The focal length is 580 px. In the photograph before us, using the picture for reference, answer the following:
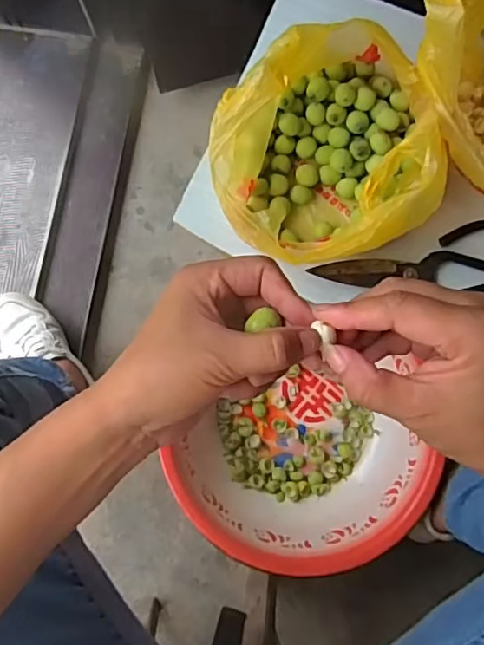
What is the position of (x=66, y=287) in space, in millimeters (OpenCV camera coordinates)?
(-258, -55, 851)

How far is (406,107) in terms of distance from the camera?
0.487m

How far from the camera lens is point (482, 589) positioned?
0.475 metres

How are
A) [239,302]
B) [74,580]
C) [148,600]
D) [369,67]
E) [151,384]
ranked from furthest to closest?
[148,600]
[369,67]
[74,580]
[239,302]
[151,384]

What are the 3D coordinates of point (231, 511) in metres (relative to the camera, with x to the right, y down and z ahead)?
(-0.014, 0.246, 0.805)

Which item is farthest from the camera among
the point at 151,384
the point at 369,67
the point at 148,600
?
the point at 148,600

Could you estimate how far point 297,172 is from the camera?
1.664ft

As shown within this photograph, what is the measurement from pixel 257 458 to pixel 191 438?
10.5 centimetres

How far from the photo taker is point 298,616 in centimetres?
85.7

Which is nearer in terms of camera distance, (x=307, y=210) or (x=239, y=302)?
(x=239, y=302)

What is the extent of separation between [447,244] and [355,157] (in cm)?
11.5

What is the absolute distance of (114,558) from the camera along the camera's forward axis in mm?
841

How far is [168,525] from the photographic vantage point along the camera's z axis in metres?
0.848

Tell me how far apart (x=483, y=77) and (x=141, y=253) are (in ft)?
1.817

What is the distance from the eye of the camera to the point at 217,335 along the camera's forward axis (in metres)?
0.285

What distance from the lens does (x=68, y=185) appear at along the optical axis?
0.869 meters

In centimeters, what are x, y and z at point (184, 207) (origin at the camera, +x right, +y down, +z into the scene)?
(-5.2, -10.5, 50.9)

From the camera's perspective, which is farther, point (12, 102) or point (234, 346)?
point (12, 102)

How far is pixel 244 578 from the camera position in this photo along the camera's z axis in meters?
0.809

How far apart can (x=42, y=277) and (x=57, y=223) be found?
3.40 inches

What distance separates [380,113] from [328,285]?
0.522 ft

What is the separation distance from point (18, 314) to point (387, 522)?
54.8 cm

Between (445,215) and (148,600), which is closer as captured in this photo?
(445,215)
